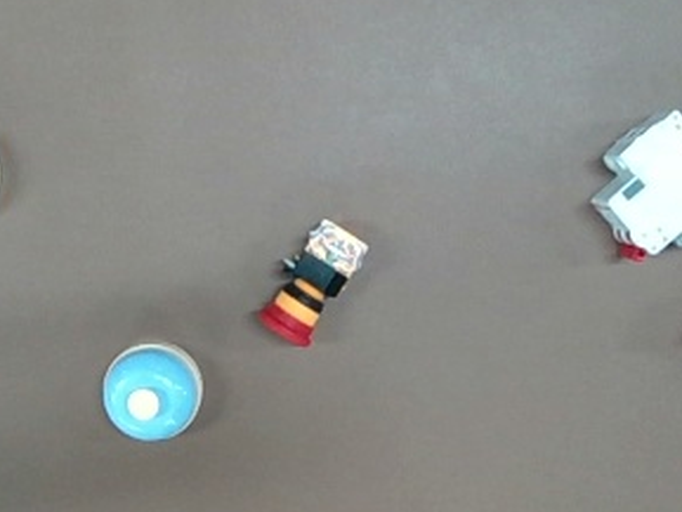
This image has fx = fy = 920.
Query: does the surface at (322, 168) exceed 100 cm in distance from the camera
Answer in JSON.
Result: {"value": false}
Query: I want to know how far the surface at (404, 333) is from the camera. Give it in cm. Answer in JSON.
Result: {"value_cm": 59.3}
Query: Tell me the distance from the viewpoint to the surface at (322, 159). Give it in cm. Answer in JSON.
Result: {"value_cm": 58.1}
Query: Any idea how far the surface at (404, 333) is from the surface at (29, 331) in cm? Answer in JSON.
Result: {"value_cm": 24.5}
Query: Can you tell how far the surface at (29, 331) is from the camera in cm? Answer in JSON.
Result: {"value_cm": 58.6}
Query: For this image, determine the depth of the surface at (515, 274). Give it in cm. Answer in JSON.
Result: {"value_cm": 59.2}
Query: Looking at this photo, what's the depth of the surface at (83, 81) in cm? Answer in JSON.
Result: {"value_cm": 57.2}
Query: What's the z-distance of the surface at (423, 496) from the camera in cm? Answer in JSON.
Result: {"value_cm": 60.4}
